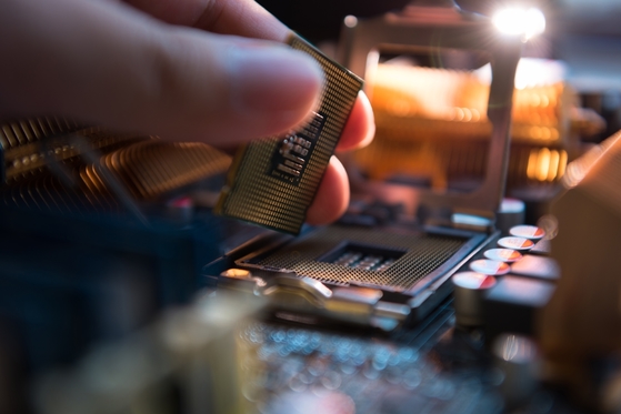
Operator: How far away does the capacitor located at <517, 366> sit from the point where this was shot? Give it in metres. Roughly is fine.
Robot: 0.16 metres.
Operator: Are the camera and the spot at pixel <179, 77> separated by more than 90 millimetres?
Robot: Yes.
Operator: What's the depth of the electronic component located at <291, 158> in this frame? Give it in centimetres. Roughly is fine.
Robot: 21 centimetres.
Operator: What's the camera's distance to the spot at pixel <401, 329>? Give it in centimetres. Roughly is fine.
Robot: 18 centimetres.
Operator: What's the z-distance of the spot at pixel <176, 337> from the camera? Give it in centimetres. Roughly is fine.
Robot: 14 centimetres.
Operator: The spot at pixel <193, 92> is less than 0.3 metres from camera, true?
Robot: Yes.
